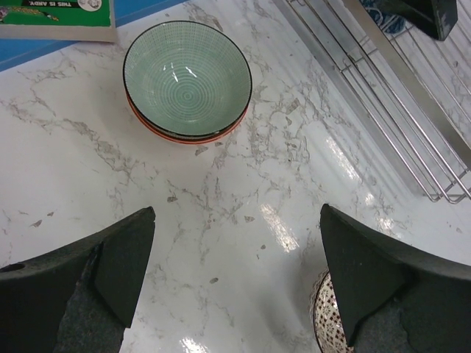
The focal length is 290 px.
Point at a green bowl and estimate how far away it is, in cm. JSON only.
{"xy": [187, 75], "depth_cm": 29.5}
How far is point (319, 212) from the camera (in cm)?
33.4
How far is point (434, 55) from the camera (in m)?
0.422
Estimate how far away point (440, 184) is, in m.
0.380
